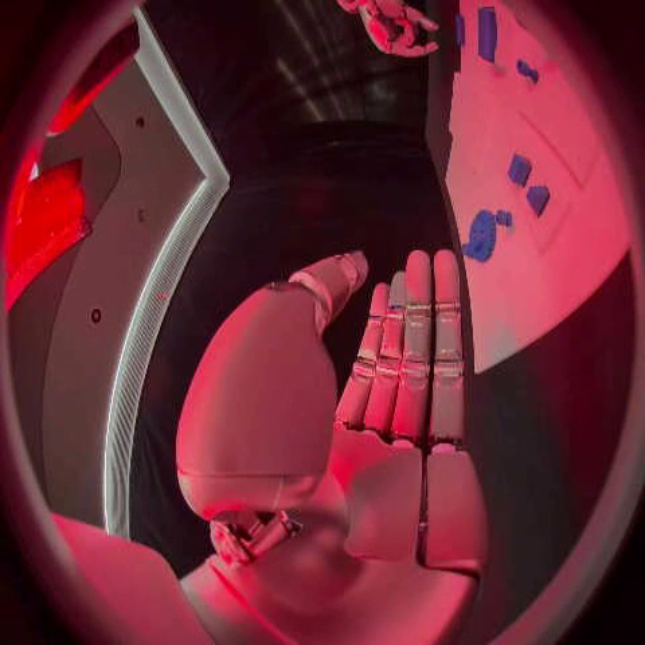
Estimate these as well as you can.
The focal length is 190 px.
Question: Which sits closer to the camera, the disc at (480, 235) or pixel (462, 192), in this frame?
[A] pixel (462, 192) [B] the disc at (480, 235)
Answer: [B]

Question: Which sits closer to the camera, pixel (303, 202) or pixel (483, 233), in this frame?
[A] pixel (303, 202) [B] pixel (483, 233)
Answer: [B]

Question: Which sits closer to the camera, pixel (219, 227) or pixel (182, 315), in this frame?
[A] pixel (182, 315) [B] pixel (219, 227)
Answer: [A]

Question: Estimate the distance between the camera and pixel (313, 152).
[A] 127.0 centimeters [B] 197.4 centimeters [C] 306.7 centimeters
Answer: [A]

